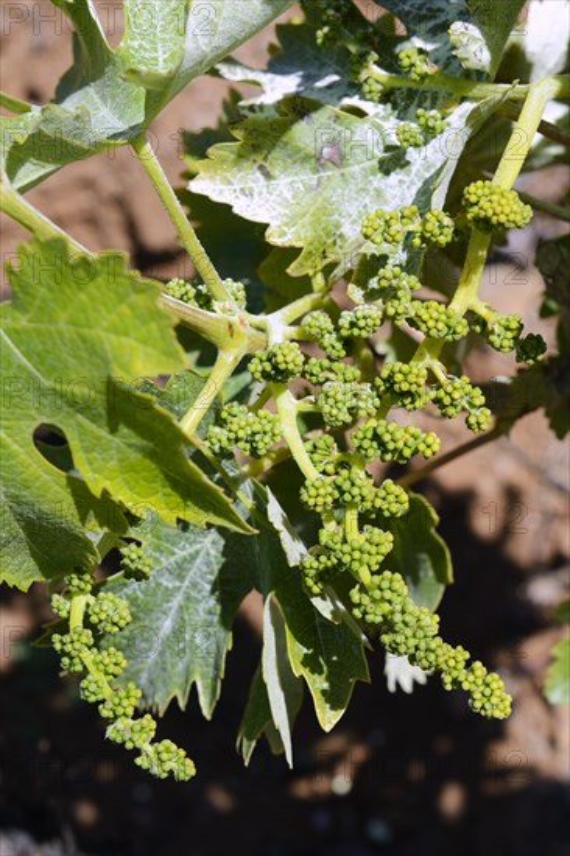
nearer of point <239, 565> and the vine stem located at <506, 184> = vine stem located at <506, 184>
3D distance between the green grape cluster located at <111, 673> and the grape leaf located at <318, 178> (centimeters) = 12.1
camera-to-green grape cluster located at <111, 673> distance (centimeters) = 34.9
